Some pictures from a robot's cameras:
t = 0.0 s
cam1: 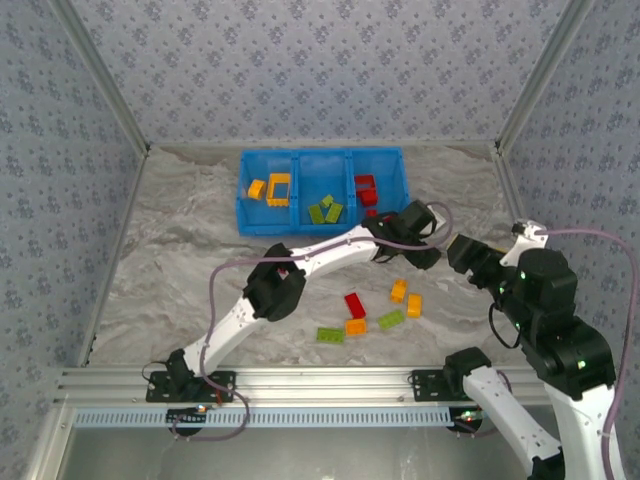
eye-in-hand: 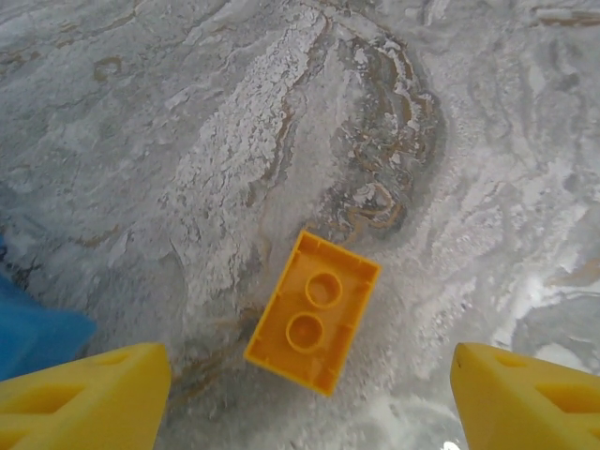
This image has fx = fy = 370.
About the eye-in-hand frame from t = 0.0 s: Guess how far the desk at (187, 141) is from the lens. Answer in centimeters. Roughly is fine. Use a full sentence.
Relative to the camera, the desk at (187, 141) sits at a depth of 16 cm.
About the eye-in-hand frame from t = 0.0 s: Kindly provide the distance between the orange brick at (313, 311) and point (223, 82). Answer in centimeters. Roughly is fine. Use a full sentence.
A straight line from the orange brick at (313, 311) to point (223, 82) would be 11 cm long.
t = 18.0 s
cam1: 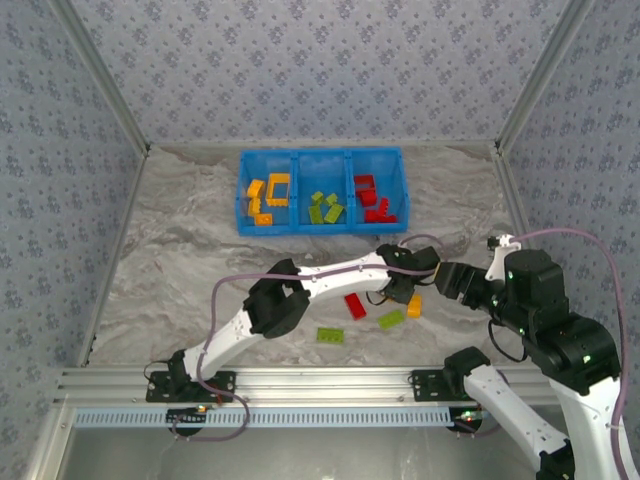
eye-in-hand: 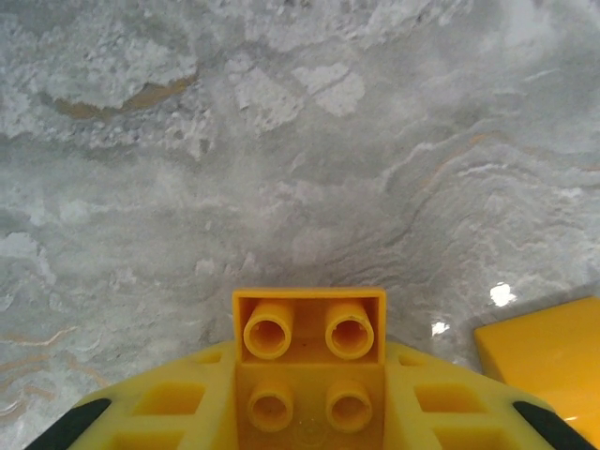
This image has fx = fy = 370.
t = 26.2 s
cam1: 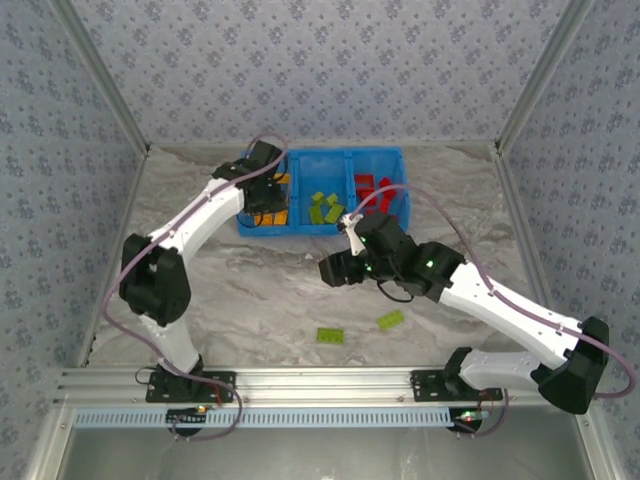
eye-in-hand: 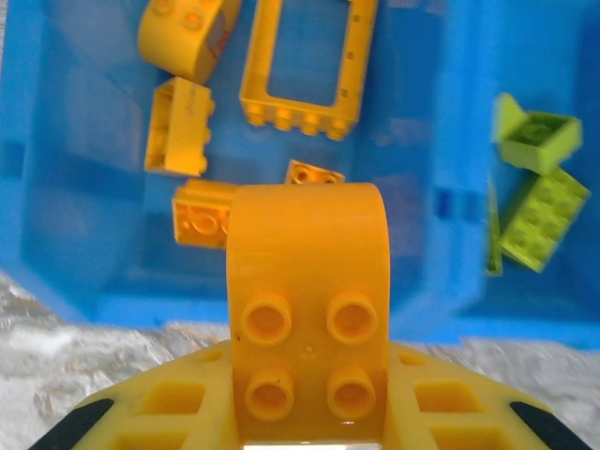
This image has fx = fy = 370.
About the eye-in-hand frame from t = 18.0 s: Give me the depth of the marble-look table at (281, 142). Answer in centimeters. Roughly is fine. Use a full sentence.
The distance from the camera to the marble-look table at (281, 142) is 9 cm.
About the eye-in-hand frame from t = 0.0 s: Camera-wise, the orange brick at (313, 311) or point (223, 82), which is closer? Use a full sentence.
Looking at the orange brick at (313, 311) and point (223, 82), what sits nearer the lens is the orange brick at (313, 311).
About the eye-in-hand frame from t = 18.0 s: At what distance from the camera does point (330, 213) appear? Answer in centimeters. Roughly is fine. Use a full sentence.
The depth of point (330, 213) is 9 cm.
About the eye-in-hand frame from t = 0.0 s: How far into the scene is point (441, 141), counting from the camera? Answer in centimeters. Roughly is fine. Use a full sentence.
Point (441, 141) sits 17 cm from the camera.
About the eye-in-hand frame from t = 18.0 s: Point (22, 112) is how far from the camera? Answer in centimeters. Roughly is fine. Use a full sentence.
From where the picture was taken, point (22, 112) is about 9 cm away.
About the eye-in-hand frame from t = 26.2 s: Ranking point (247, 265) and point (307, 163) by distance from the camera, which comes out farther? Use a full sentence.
Of point (247, 265) and point (307, 163), the camera is farther from point (307, 163).
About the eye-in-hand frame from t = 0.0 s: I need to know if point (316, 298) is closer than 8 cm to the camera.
no
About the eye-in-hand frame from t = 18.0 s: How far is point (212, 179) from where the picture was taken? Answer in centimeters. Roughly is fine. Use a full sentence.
From where the picture was taken, point (212, 179) is about 9 cm away.
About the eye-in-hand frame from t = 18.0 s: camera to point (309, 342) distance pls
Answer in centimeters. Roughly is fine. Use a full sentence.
The depth of point (309, 342) is 8 cm.
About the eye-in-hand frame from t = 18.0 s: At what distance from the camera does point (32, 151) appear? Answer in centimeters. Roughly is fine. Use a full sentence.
Point (32, 151) lies at roughly 9 cm from the camera.
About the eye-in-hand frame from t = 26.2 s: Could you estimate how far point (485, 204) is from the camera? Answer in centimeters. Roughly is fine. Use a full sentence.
Looking through the camera, point (485, 204) is about 13 cm away.
